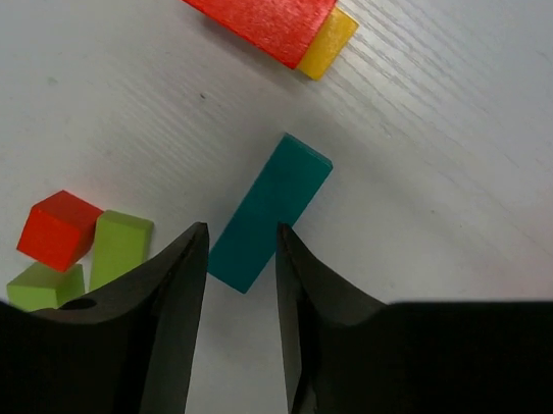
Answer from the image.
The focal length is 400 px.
Question: If the arm on the image's right takes whichever of the two is further right, which does it take, the teal bar at (295,171) or the red cube at (57,236)?
Answer: the teal bar

Question: If someone meant to list the red cube at (57,236) and the teal bar at (295,171) from right to left but mistakenly went left to right, which would they name first, the red cube at (57,236) or the teal bar at (295,171)?
Answer: the red cube

Question: If a horizontal line swept down the image from its top edge, which would it touch first, the teal bar at (295,171) or the red cube at (57,236)?
Answer: the teal bar

